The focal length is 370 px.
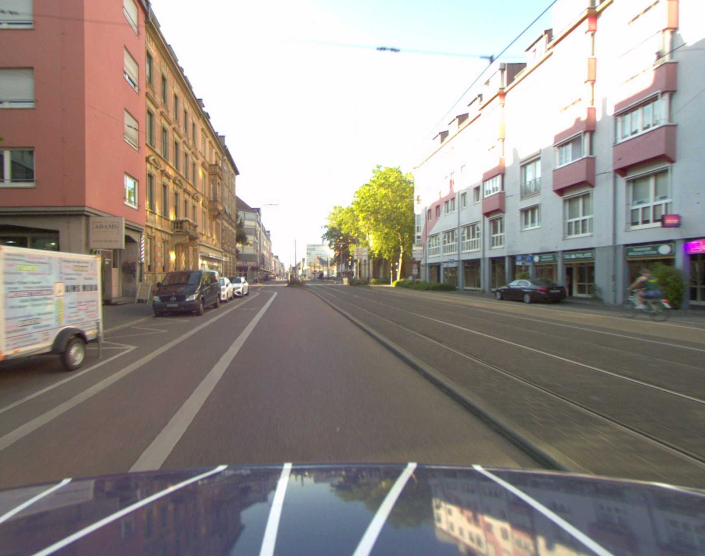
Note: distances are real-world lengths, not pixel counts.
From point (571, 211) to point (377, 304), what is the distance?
1303 centimetres

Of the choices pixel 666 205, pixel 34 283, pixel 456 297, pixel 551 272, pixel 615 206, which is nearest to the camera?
pixel 34 283

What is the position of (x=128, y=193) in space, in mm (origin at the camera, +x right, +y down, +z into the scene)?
(-12096, -4563, 17932)

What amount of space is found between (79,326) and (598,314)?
24.2 metres

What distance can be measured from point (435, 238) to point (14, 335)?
4318 cm

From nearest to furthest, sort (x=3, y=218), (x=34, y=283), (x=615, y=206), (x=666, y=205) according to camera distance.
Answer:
(x=34, y=283), (x=3, y=218), (x=666, y=205), (x=615, y=206)

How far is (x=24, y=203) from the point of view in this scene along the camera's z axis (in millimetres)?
11760

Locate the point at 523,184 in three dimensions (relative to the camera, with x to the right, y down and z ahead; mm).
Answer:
(11886, -6737, 29360)

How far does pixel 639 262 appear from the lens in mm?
20442

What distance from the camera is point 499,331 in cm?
1314

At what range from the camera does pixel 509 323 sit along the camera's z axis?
16775 mm

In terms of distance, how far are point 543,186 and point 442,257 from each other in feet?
54.3

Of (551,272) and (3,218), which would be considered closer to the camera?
(3,218)

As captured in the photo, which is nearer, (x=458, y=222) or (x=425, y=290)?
(x=458, y=222)

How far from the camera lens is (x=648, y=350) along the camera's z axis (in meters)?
11.5

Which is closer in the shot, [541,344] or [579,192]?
[541,344]

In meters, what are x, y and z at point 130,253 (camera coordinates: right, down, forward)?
(-11.71, -1.27, 17.52)

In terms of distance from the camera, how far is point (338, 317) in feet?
54.0

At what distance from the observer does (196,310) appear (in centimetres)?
1317

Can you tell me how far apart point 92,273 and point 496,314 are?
19.5 meters

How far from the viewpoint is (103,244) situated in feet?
41.9

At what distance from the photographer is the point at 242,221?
67.2 meters

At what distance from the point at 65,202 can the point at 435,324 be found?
1470 cm
